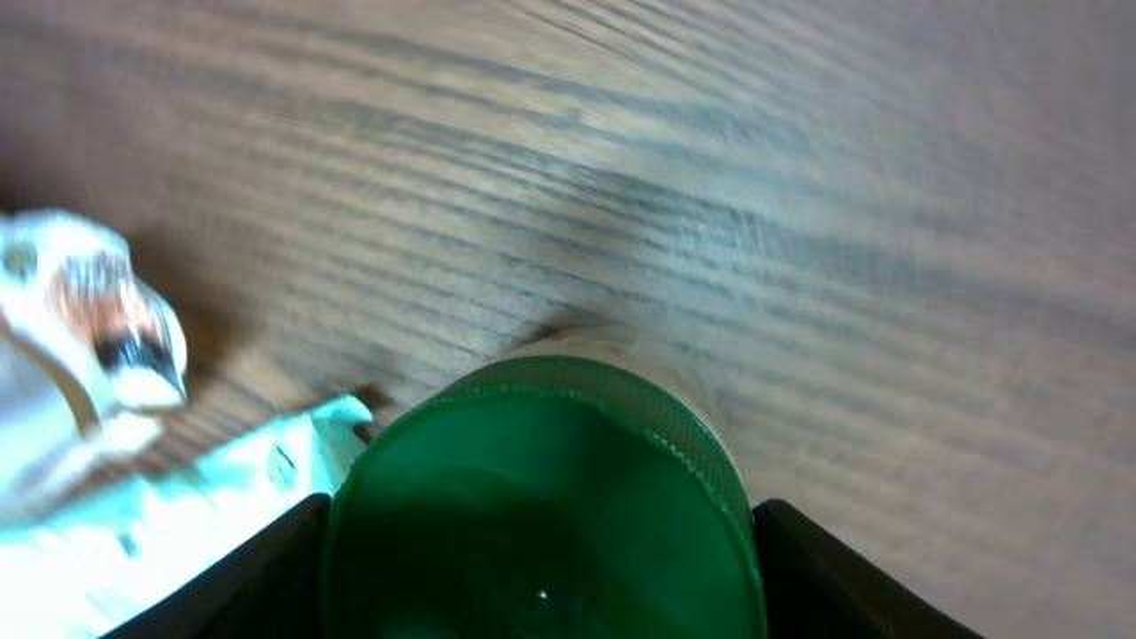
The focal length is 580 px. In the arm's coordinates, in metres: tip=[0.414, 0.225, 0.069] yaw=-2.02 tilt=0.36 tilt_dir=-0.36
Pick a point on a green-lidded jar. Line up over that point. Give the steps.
Green-lidded jar: pixel (542, 506)
Going straight down, the gripper lands at: (561, 528)
Offset right in the image ≈ -0.002 m
Offset up in the image ≈ 0.013 m
Image right, in the arm's axes = (cos(yaw), sin(yaw)) = (cos(-2.02), sin(-2.02)) = (-0.434, -0.901)
Image up, in the arm's axes = (-sin(yaw), cos(yaw)) = (0.901, -0.434)
Move = offset right × image right + offset up × image up = -0.002 × (-0.434, -0.901) + 0.013 × (0.901, -0.434) = (0.013, -0.004) m
Goal = tip + move = (0.414, 0.225) + (0.013, -0.004) = (0.427, 0.221) m
Distance to move = √(0.013² + (-0.004)²) = 0.014 m
Already lined up (within 0.02 m)? 0.014 < 0.02, so yes
